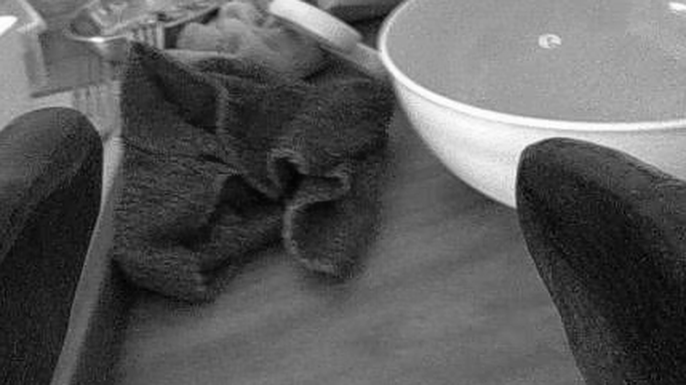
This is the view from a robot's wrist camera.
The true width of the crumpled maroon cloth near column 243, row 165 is 10 cm.
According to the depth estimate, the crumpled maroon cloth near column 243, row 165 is 24 cm from the camera.
